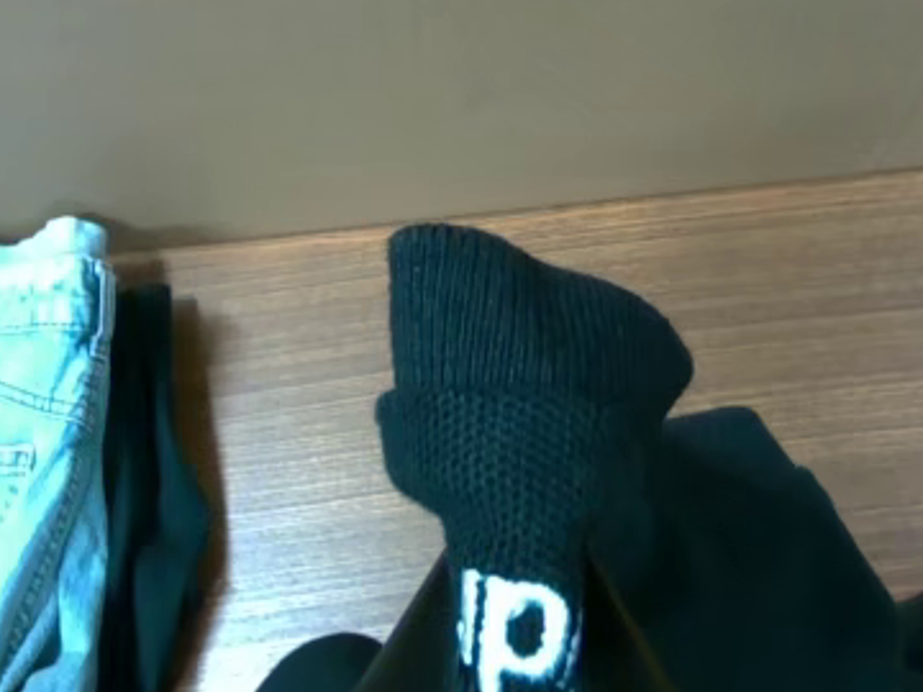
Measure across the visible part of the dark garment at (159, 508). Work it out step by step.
Real span ≈ 4.8 cm
Edges: (109, 506), (206, 510)
Span in pixels = √((206 - 109)² + (510 - 506)²) = 97 px
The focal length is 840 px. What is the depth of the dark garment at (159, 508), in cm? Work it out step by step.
Depth = focal length × real span / span in pixels = 840 × 4.8 / 97 = 41.6 cm
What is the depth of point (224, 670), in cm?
41.9
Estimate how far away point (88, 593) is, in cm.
40.3
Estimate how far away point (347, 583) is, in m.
0.434
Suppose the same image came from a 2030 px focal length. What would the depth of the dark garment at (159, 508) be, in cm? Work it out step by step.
Depth = focal length × real span / span in pixels = 2030 × 4.8 / 97 = 100.5 cm
